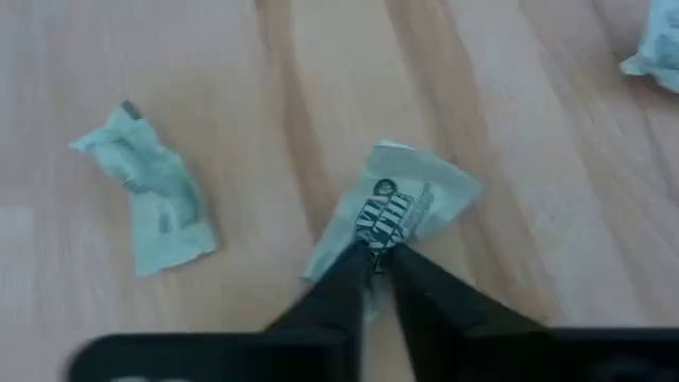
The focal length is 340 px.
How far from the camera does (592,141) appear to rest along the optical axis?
10.2 centimetres

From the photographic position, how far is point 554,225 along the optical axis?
0.324 feet

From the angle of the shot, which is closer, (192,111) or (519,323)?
(519,323)

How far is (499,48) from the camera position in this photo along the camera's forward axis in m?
0.11

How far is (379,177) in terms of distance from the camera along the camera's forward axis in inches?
3.99

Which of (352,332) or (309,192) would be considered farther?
(309,192)

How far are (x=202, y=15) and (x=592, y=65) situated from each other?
4.92 inches

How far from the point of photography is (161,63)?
11.0 cm

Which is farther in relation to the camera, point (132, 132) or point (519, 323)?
point (132, 132)

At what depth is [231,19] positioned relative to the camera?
0.11m

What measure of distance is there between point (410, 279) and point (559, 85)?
77 millimetres

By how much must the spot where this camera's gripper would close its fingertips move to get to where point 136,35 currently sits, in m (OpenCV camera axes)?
(-0.078, -0.072, 0.003)

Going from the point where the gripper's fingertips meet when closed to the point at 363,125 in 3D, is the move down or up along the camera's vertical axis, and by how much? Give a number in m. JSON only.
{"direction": "up", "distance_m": 0.040}

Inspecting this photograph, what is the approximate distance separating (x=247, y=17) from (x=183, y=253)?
78 millimetres

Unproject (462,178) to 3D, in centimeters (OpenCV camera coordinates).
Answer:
(3.5, -0.5, 10.0)

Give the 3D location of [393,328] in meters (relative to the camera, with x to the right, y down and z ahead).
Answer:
(0.014, 0.038, 0.097)

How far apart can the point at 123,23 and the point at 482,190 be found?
0.417ft

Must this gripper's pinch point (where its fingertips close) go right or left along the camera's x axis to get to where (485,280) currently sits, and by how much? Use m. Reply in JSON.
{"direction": "right", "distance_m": 0.030}

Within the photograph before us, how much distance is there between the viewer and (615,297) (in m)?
0.10

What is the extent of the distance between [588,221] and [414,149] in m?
0.06

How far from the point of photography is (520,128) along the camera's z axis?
10.3 cm

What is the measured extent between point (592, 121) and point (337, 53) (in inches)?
3.16

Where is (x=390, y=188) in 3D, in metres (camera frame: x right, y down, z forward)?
(0.014, -0.002, 0.101)

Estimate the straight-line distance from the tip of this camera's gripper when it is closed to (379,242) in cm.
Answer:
1.2

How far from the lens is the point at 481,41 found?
0.351 ft
